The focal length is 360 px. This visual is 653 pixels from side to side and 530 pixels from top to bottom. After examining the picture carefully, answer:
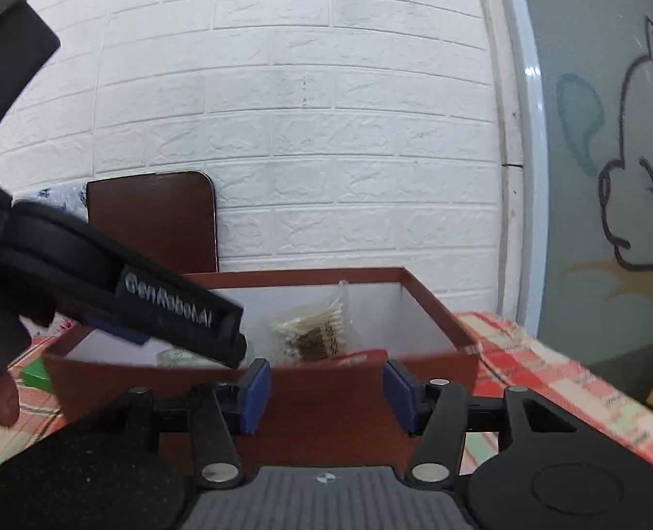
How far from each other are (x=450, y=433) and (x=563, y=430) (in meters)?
0.029

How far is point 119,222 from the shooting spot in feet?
1.610

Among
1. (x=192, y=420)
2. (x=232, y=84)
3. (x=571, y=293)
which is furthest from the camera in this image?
(x=571, y=293)

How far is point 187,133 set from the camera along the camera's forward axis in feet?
1.663

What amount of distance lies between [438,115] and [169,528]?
2.081 ft

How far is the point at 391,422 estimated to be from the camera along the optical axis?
0.706ft

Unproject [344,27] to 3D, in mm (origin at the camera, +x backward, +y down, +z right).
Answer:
(-509, -402, 29)

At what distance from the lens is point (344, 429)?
8.45 inches

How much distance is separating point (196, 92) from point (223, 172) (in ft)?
0.469

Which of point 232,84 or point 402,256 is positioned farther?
point 402,256

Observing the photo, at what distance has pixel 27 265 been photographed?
68mm

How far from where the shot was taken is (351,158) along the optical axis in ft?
1.807

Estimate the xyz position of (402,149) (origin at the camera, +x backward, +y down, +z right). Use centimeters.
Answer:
(-55.9, -19.0, 12.3)

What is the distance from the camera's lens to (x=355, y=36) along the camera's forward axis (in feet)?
1.688

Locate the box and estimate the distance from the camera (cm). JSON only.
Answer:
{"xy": [438, 324], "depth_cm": 26.6}

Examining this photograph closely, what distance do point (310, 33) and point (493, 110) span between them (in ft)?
1.151

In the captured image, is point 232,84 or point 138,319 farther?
point 232,84

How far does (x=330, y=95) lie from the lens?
52.9cm
